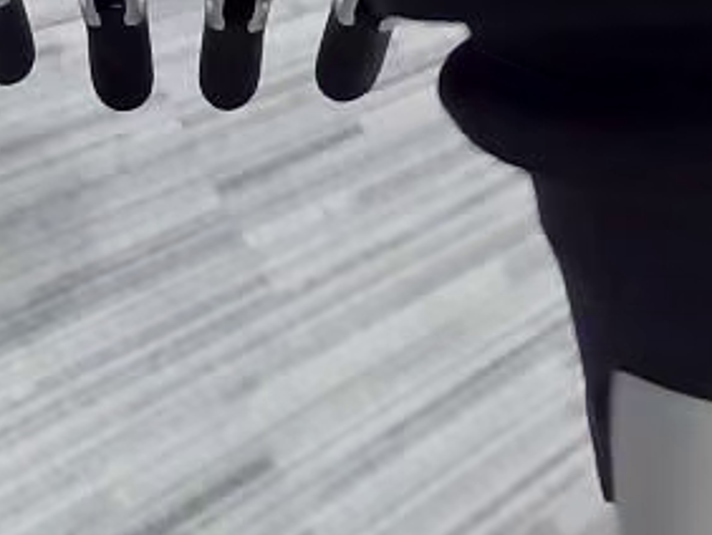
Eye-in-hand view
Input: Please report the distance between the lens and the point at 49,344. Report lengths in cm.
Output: The depth is 60.1 cm.
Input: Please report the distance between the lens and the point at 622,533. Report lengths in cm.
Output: The depth is 12.5 cm.
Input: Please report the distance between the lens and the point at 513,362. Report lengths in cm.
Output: The depth is 80.8 cm.
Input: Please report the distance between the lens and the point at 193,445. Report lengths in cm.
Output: The depth is 63.7 cm.
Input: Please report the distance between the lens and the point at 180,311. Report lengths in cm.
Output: The depth is 65.9 cm.
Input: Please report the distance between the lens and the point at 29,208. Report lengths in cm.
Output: The depth is 61.9 cm.
